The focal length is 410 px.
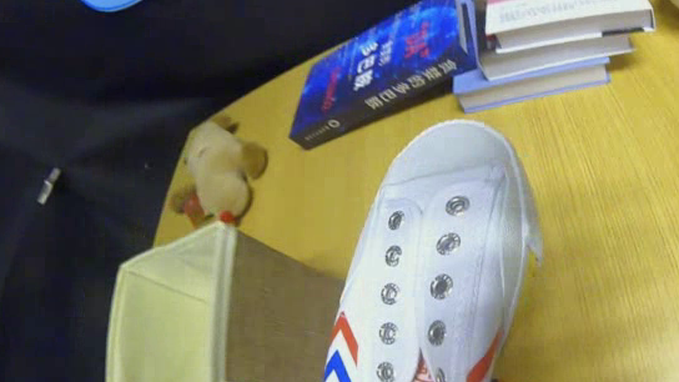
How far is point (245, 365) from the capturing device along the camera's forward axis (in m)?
0.229

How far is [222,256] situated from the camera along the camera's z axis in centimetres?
25.8

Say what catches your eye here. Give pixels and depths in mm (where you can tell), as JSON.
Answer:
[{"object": "single blue book", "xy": [383, 71], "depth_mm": 466}, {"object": "box", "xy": [215, 371], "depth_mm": 212}, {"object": "held shoe", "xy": [427, 271]}, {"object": "small plush toy", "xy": [215, 171], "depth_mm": 602}, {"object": "table", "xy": [638, 134], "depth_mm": 295}]

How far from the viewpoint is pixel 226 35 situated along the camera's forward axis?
0.779 m

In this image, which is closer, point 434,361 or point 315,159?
point 434,361

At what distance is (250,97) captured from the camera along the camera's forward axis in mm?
827

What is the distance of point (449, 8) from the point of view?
17.96 inches

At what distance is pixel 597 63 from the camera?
1.068 feet

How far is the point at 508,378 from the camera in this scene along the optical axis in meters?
0.262

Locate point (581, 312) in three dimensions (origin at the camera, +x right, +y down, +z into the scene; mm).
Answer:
(174, 105, 252)

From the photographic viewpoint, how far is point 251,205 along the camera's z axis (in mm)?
585

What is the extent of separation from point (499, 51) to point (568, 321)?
295mm

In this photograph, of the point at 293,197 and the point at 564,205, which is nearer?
the point at 564,205

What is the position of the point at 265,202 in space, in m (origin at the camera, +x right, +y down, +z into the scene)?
(-0.105, 0.017, 0.566)

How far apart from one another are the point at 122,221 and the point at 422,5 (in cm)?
97.9

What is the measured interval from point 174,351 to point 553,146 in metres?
0.453

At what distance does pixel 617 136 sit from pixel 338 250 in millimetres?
310
